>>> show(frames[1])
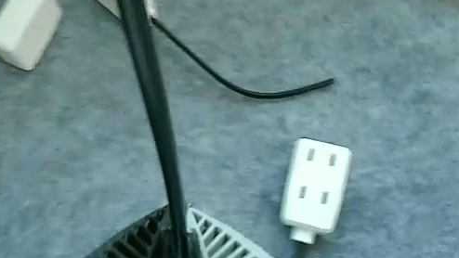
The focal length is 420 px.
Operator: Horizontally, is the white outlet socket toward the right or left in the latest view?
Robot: right
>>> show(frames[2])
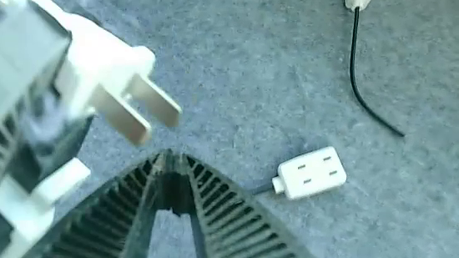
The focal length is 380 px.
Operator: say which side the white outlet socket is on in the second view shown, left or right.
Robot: right
